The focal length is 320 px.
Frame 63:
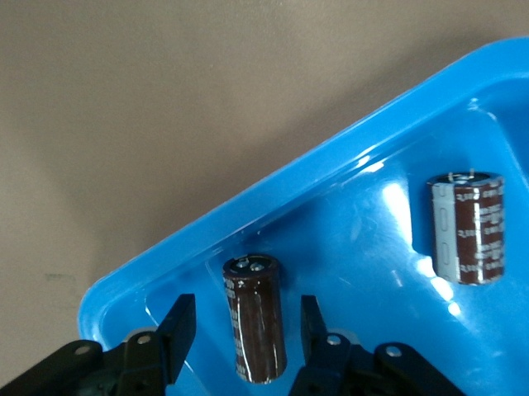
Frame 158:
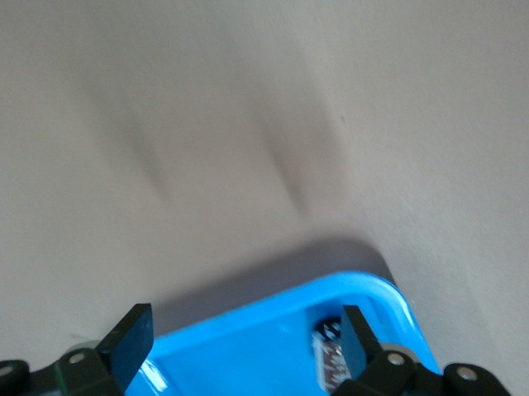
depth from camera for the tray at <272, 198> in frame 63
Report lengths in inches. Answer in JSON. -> {"value_in": 5.2}
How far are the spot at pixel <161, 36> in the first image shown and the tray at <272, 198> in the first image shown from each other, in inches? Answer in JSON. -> {"value_in": 3.9}
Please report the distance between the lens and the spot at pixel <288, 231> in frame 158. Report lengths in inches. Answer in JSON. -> {"value_in": 9.0}
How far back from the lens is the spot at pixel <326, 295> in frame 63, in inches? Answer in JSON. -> {"value_in": 6.9}
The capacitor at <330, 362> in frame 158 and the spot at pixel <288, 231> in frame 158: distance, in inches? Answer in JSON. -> {"value_in": 3.7}
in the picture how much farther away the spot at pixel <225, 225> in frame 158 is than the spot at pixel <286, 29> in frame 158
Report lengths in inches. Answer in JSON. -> {"value_in": 1.7}
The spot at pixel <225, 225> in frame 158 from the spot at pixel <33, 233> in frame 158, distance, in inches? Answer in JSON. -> {"value_in": 6.6}
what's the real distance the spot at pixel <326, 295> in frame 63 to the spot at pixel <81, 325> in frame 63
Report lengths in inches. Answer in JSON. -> {"value_in": 5.1}
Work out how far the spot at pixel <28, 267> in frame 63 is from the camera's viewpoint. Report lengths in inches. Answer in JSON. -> {"value_in": 7.8}
